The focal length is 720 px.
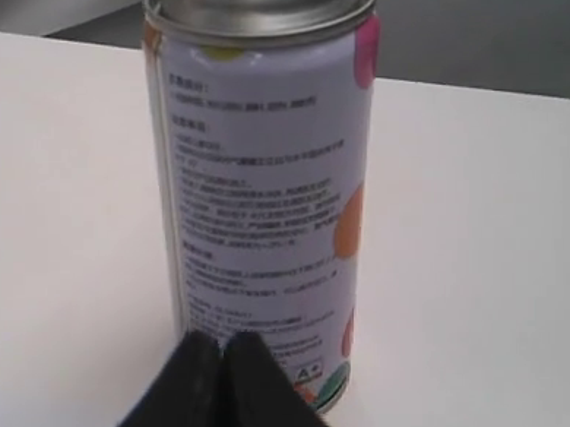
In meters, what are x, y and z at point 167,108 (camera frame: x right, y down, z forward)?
(-0.029, -0.026, 0.178)

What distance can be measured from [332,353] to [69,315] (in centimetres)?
11.0

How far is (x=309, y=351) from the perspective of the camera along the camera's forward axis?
217 millimetres

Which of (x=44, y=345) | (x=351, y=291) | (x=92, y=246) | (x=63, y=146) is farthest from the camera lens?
(x=63, y=146)

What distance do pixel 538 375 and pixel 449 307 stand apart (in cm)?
4.0

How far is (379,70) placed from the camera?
0.755 meters

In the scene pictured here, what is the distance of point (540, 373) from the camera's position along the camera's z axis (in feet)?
0.836

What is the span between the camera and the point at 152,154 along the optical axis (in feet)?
1.240

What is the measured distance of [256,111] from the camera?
168mm

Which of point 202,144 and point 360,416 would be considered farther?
point 360,416

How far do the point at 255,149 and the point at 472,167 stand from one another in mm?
216

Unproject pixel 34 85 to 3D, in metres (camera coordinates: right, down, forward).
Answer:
(-0.161, -0.082, 0.451)

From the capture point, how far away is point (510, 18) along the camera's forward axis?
69.7cm

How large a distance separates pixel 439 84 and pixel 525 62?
80mm

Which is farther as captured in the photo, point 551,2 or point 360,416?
point 551,2

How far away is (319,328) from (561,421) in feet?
0.283

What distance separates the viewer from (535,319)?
27.7 cm

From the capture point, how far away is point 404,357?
0.260 meters

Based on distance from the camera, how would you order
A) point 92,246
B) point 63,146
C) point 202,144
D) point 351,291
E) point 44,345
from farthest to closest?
point 63,146, point 92,246, point 44,345, point 351,291, point 202,144

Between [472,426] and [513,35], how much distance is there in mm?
548

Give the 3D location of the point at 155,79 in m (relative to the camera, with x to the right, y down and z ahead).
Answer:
(-0.032, -0.033, 0.177)

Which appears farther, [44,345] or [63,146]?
[63,146]

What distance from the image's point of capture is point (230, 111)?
16.8 cm
